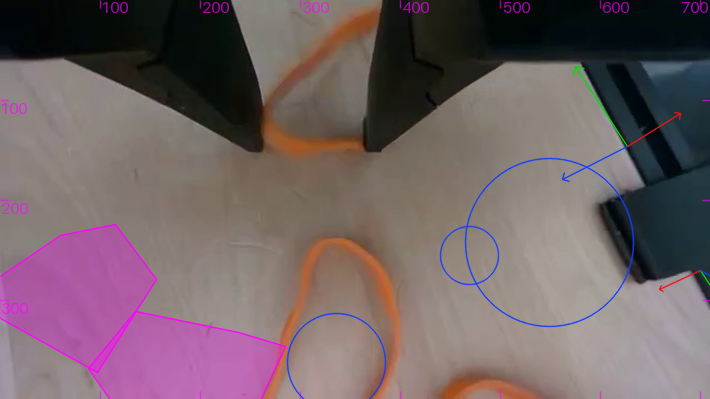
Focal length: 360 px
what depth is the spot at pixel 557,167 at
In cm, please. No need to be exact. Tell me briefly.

Around 10 centimetres.

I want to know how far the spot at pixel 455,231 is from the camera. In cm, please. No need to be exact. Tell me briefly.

Close to 10 centimetres.

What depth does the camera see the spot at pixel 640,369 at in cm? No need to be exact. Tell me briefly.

9 centimetres or so.

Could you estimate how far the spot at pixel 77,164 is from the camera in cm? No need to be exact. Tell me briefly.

11 centimetres, roughly.

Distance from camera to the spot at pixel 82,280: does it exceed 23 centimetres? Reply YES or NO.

NO

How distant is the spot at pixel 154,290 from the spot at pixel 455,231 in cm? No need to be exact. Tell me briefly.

Somewhere around 8 centimetres.

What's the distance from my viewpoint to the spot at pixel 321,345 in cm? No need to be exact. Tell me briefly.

About 9 centimetres.

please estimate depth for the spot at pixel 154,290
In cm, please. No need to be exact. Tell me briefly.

10 centimetres.

